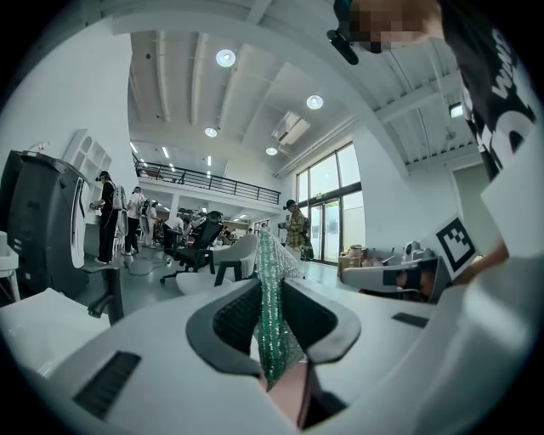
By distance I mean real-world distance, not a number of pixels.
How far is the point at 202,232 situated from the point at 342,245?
3.96 meters

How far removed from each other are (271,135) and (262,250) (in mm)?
6104

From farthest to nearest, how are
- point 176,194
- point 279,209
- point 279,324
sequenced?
1. point 279,209
2. point 176,194
3. point 279,324

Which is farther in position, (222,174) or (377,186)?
(222,174)

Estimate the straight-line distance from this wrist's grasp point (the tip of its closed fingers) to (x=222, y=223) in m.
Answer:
1.76

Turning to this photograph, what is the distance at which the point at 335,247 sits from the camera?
3996 millimetres

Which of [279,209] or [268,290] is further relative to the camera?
[279,209]

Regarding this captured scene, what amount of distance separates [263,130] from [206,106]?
2.50 m

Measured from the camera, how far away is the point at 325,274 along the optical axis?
270.6 cm

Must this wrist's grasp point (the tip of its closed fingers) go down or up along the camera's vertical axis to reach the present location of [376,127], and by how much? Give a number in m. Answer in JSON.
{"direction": "up", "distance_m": 1.290}

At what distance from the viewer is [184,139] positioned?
4.40 metres

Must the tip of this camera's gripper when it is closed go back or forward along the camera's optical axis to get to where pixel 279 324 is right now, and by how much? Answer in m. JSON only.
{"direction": "back", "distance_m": 0.024}

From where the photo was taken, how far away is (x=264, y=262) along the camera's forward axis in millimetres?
104

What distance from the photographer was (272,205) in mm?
6496

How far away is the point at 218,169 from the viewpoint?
18.100ft

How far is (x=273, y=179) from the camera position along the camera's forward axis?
664.4 cm

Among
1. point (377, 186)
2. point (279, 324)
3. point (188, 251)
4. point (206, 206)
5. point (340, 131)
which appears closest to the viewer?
point (279, 324)

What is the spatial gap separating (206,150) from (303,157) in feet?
14.08

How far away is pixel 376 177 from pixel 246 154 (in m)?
5.41

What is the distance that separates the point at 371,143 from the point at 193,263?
481.8 cm

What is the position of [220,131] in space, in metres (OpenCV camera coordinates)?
(-2.268, -3.869, 4.971)

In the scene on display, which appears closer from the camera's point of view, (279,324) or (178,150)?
(279,324)

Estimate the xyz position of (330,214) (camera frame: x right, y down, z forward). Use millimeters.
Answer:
(2198, -63, 4462)

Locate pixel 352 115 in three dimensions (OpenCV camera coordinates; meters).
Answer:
(2.571, -3.163, 2.996)

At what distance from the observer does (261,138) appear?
5307 mm

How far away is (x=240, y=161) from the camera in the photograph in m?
5.74

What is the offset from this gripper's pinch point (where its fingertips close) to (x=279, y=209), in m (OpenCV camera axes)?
(0.445, -0.411, 6.549)
